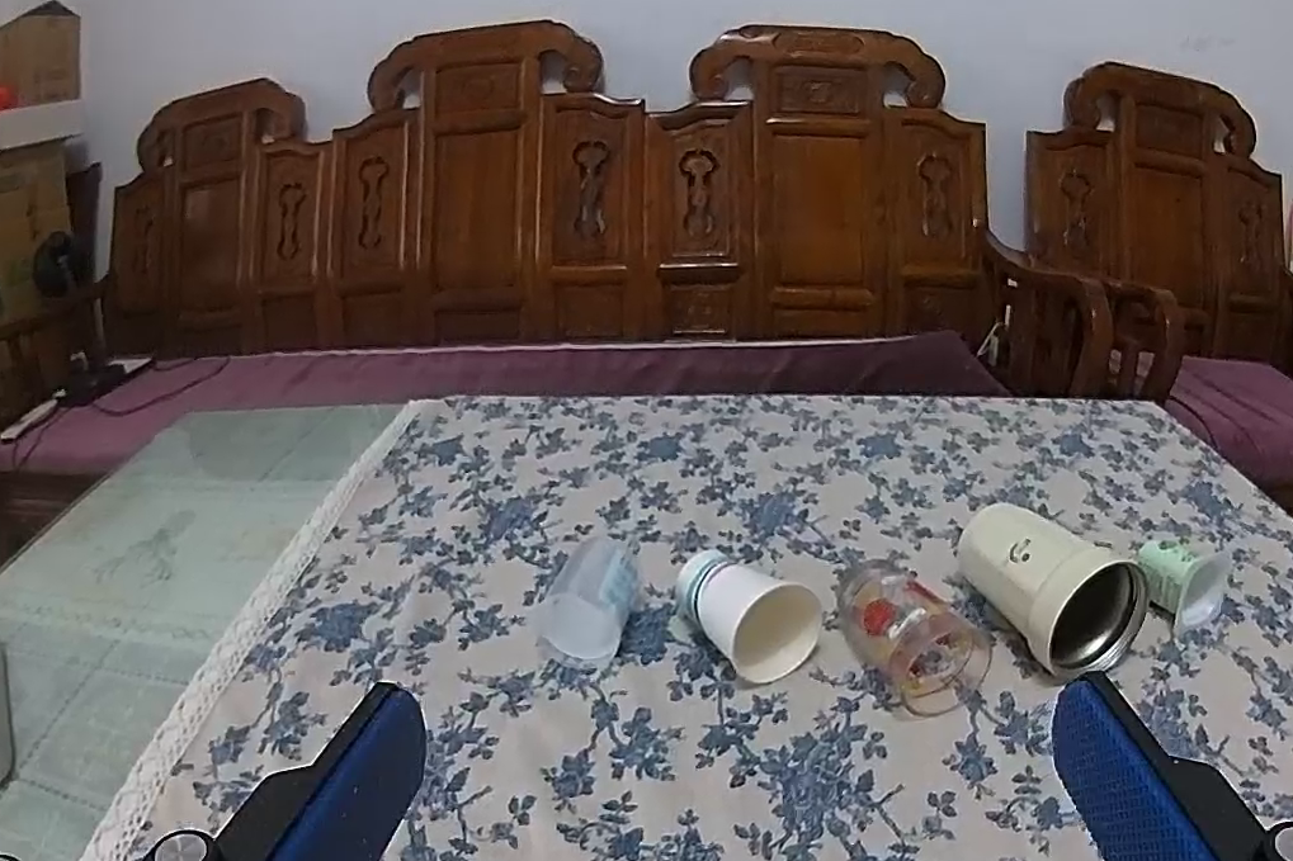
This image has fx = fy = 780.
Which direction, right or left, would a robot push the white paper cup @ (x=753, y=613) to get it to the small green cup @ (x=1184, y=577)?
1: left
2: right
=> 2
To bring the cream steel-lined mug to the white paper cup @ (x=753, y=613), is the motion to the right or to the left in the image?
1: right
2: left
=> 2
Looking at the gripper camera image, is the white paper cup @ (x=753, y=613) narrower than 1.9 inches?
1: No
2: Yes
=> 1
